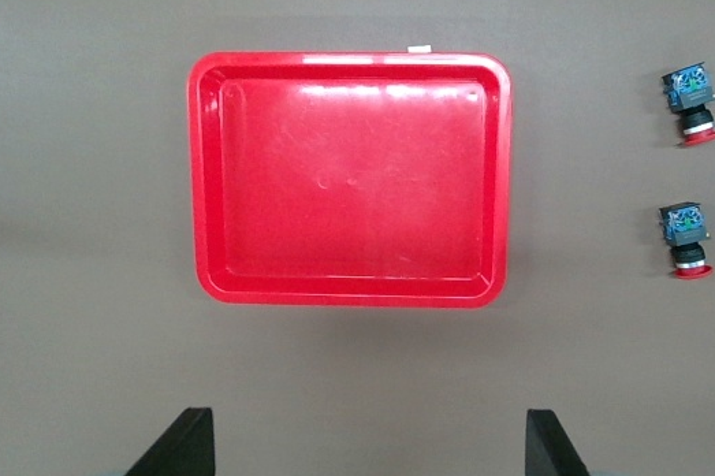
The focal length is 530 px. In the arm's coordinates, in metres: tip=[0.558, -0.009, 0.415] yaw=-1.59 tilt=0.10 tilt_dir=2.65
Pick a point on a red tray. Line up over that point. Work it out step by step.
Red tray: at (350, 173)
Spot straight below the gripper: (413, 208)
Error right in the picture ≈ -0.068 m
Error up in the picture ≈ 0.040 m
Picture right, in the arm's axes = (cos(yaw), sin(yaw)) = (cos(-1.59), sin(-1.59)) = (-0.019, -1.000)
Picture up, in the arm's axes = (-sin(yaw), cos(yaw)) = (1.000, -0.019)
Move = error right × picture right + error up × picture up = -0.068 × (-0.019, -1.000) + 0.040 × (1.000, -0.019) = (0.041, 0.067) m
Goal = tip + move = (0.558, -0.009) + (0.041, 0.067) = (0.599, 0.058) m
Length of the move = √(0.041² + 0.067²) = 0.079 m
Lined up to begin with (within 0.02 m)? 0.079 ≥ 0.02, so no
